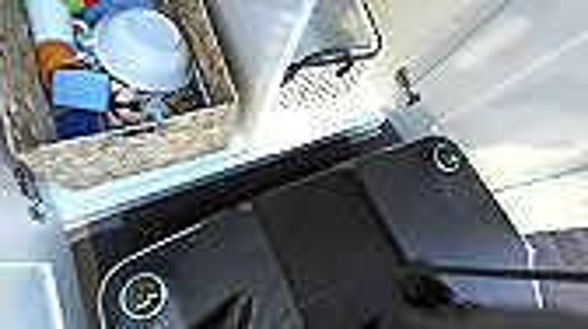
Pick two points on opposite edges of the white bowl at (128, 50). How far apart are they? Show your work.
Real size ≈ 15.9 cm
Endpoints: (96, 50), (187, 50)
Size in the image = 187 - 96 = 91 px
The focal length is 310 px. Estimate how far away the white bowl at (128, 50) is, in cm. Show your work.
Distance = focal length × real size / size in the image = 310 × 15.9 / 91 = 54.2 cm
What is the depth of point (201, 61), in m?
0.605
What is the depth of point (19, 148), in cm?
41.1
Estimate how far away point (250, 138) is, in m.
0.657
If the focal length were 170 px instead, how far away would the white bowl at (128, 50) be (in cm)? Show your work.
Distance = focal length × real size / size in the image = 170 × 15.9 / 91 = 29.7 cm
